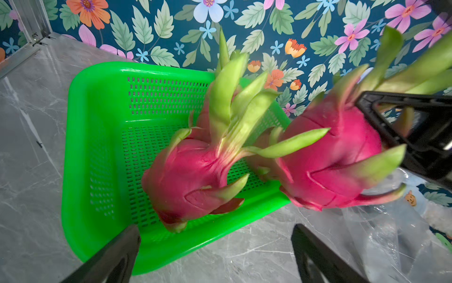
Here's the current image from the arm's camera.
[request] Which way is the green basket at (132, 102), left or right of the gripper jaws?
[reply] left
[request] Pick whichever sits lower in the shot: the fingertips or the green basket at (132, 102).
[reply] the fingertips
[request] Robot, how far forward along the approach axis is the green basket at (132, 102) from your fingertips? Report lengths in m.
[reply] 0.229
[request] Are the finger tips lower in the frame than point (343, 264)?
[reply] no
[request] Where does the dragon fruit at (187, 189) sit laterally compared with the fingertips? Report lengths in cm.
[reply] left 2.9
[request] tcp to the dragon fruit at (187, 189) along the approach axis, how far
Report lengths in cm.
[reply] 5.2
